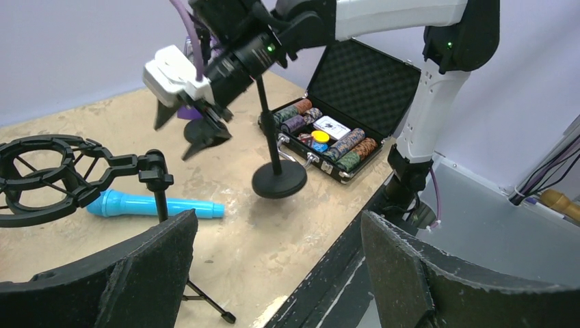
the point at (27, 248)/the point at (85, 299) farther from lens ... the point at (27, 248)
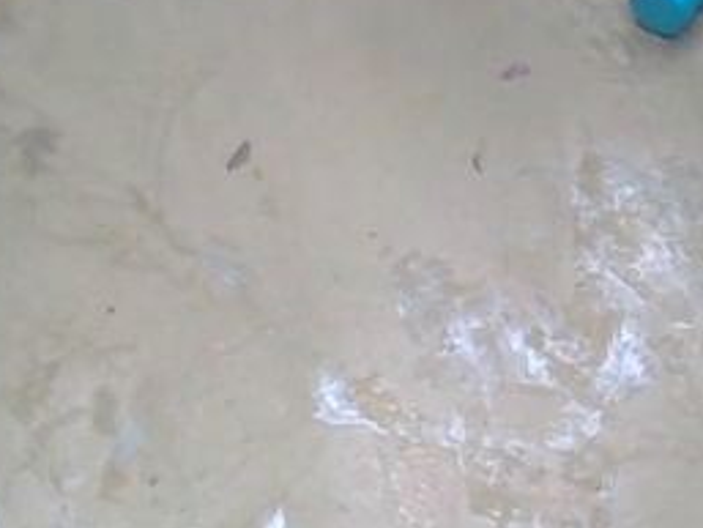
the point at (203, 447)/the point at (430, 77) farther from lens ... the point at (430, 77)
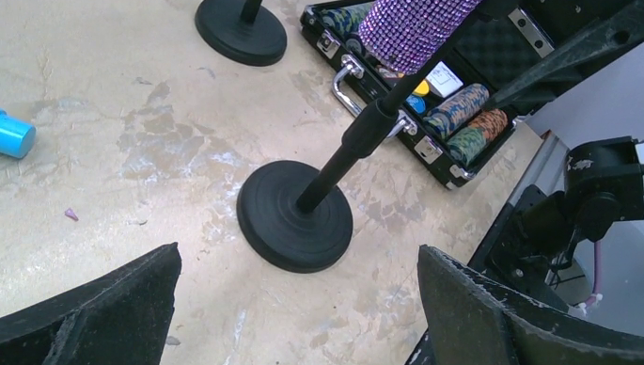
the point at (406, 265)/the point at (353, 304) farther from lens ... the point at (406, 265)
